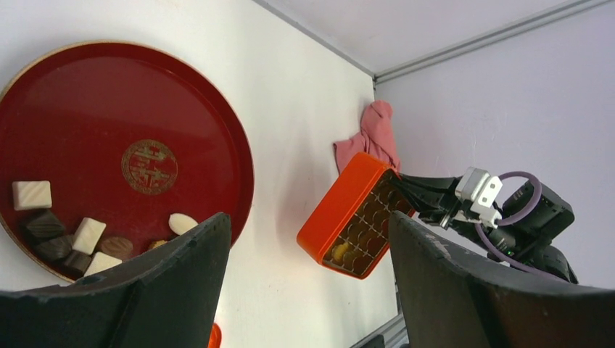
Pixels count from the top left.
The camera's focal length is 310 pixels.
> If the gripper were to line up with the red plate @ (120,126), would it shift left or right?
For the red plate @ (120,126), it's left.
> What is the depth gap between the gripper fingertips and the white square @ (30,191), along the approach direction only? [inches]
Around 3.7 inches to go.
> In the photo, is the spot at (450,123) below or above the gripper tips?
In the photo, the spot at (450,123) is above the gripper tips.
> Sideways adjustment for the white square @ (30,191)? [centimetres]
For the white square @ (30,191): 26.0 centimetres left.
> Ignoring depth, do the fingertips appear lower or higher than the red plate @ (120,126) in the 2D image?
In the 2D image, the fingertips appear lower than the red plate @ (120,126).
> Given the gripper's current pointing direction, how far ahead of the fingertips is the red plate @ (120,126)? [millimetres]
Close to 203 millimetres.
